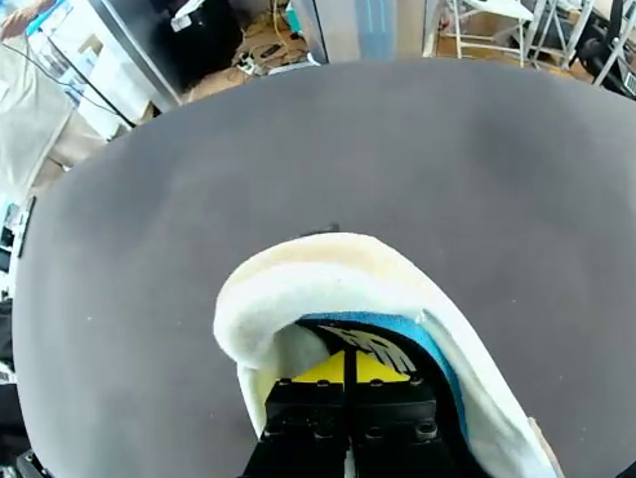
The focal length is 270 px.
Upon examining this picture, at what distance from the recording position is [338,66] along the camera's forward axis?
0.785ft

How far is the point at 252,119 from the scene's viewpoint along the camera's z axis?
0.24 m

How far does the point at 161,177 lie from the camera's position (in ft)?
0.81

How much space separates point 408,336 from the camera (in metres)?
0.07

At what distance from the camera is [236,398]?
0.16 meters

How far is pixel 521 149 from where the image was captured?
0.555ft

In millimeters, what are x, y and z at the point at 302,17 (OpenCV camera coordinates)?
(-55, -510, 478)

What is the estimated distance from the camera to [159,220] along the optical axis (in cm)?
22.7

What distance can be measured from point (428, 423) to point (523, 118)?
0.830ft

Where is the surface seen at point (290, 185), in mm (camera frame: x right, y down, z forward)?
(-21, -40, 203)

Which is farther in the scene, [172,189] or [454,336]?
[172,189]

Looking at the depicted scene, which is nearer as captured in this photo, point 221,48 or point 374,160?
point 374,160

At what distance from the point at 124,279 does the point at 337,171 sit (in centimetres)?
22.6

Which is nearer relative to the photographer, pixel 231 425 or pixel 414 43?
pixel 231 425

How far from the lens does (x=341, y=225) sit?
183 mm

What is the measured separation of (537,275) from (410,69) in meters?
0.22

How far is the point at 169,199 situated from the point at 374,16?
46.9cm
